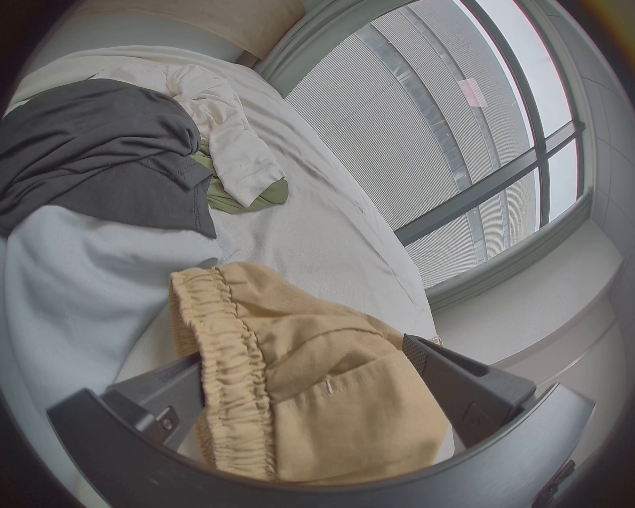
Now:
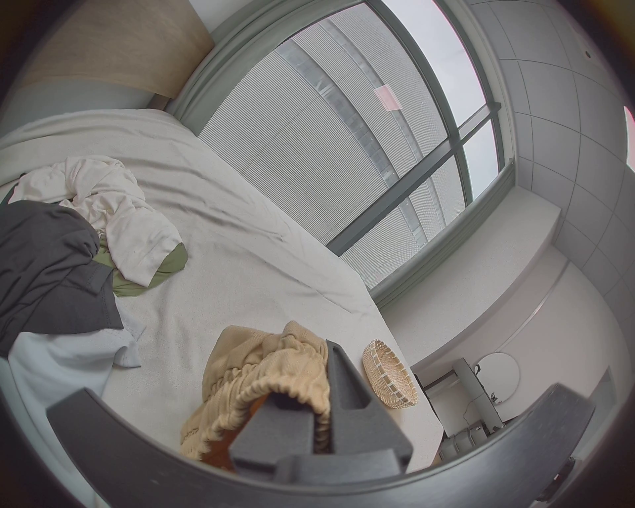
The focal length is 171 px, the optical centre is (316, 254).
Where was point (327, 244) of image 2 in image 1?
[394, 231]
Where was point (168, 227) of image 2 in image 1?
[273, 158]
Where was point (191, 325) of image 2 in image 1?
[288, 262]
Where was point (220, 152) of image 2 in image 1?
[304, 117]
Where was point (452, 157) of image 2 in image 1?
[535, 170]
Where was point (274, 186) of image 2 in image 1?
[353, 160]
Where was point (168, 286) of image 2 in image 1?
[268, 215]
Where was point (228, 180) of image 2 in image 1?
[316, 142]
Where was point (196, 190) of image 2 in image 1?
[291, 140]
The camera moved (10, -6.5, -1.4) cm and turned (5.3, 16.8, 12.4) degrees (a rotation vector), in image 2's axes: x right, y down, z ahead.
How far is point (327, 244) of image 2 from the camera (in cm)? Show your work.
In image 1: (394, 231)
Lens distortion: small
Corrected for the turn = (394, 231) rotated by (-5.3, -16.8, -12.4) degrees = (335, 238)
Shift in x = 335 - 327 = 8 px, too small to triangulate
Estimated depth ≈ 155.6 cm
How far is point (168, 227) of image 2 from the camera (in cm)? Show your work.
In image 1: (273, 158)
Lens distortion: too large to triangulate
Estimated depth ≈ 26.0 cm
